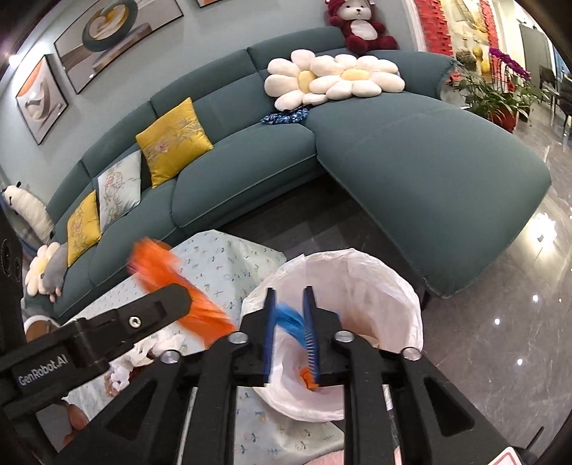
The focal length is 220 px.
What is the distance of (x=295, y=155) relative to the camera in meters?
0.86

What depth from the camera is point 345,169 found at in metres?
0.67

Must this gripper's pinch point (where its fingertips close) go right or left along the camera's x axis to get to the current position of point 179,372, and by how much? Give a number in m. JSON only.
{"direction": "left", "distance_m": 0.038}

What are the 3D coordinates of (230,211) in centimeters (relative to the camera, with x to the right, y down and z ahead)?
(-24.3, -12.1, 92.0)

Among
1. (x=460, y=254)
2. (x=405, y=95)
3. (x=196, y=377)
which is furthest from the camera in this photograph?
(x=405, y=95)

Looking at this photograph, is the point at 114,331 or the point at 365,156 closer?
the point at 114,331

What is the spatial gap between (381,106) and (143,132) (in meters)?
1.32

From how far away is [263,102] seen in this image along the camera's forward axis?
1139 mm

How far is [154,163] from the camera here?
104.4 centimetres

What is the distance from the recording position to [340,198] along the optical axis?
1.10 meters

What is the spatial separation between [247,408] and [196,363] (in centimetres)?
26.5

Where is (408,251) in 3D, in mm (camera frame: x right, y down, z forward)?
(280, 27, 462)

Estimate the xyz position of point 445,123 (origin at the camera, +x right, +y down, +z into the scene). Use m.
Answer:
(0.555, -0.410, 0.546)

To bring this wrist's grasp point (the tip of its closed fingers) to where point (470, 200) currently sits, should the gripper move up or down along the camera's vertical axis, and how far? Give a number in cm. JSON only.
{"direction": "up", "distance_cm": 12.8}

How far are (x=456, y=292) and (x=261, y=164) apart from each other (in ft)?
2.61

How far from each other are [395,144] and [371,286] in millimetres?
472

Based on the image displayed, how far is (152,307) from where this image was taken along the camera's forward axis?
0.09 meters

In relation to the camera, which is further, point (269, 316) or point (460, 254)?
point (460, 254)

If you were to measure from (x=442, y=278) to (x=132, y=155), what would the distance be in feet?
5.18

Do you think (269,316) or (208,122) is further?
(208,122)

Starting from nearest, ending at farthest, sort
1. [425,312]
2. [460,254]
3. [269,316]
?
[269,316]
[460,254]
[425,312]

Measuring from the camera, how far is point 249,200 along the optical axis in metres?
0.92

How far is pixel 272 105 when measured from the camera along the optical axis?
1149 mm

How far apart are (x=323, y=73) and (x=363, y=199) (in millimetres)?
950

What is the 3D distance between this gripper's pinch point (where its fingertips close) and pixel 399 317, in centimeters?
22.1

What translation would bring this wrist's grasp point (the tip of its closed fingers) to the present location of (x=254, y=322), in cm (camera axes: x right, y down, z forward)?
(-1.6, 0.0, -3.6)

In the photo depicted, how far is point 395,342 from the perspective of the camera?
11.19 inches
